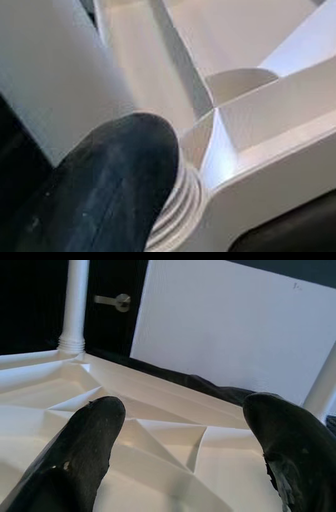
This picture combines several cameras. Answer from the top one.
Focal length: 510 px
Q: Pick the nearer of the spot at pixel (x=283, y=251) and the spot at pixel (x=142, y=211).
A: The closer one is the spot at pixel (x=142, y=211).
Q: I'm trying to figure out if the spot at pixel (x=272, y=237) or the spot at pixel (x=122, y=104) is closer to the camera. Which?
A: The spot at pixel (x=122, y=104) is closer to the camera.
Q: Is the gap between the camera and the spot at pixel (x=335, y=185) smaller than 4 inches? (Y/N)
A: N
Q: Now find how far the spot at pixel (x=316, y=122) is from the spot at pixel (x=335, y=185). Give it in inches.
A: I'd say 1.1 inches.
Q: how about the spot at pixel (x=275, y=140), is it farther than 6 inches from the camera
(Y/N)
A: Y
